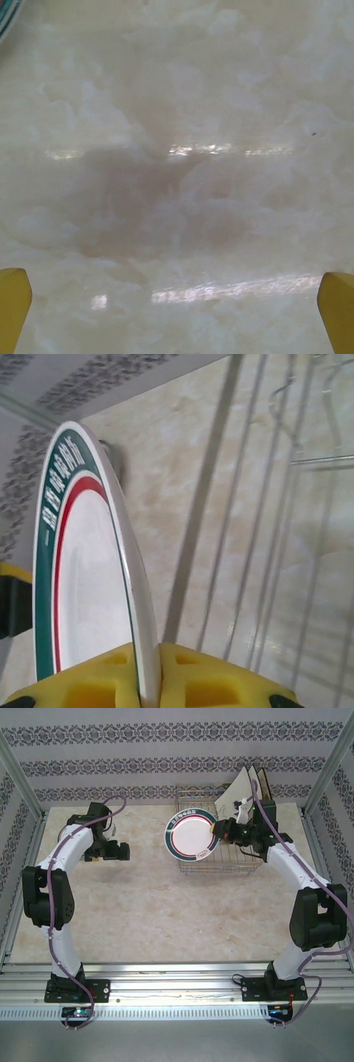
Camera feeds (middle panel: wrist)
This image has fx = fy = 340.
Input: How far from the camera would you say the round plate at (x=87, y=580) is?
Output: 6.6 in
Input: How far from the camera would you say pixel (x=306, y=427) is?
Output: 13.7 in
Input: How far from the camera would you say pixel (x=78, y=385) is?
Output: 24.8 in
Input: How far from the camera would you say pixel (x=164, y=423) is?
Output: 20.7 in
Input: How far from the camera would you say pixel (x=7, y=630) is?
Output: 12.8 in
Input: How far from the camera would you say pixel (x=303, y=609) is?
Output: 11.7 in
